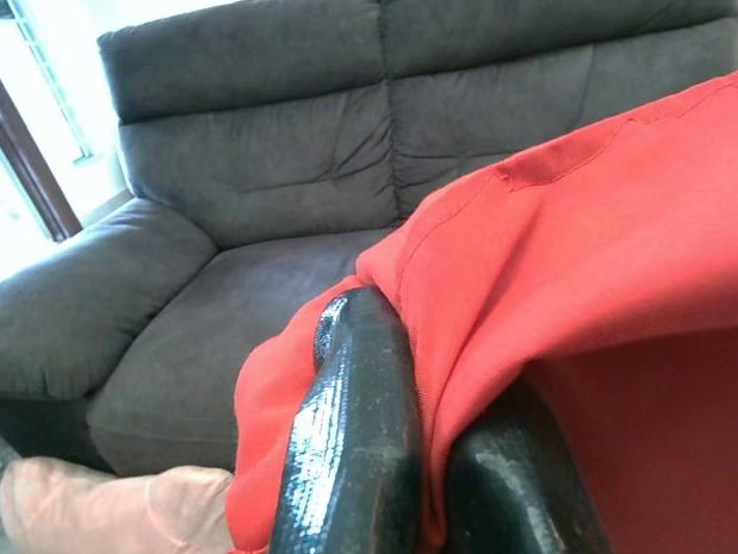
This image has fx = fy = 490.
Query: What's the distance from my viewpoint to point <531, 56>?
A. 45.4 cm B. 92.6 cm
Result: B. 92.6 cm
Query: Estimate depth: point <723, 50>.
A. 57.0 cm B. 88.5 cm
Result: B. 88.5 cm
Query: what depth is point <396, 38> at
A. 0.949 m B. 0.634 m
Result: A. 0.949 m
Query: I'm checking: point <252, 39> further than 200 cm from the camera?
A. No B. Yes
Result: A. No
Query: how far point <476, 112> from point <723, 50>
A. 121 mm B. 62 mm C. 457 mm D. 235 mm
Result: C. 457 mm
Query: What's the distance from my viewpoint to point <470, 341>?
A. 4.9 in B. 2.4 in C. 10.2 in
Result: B. 2.4 in
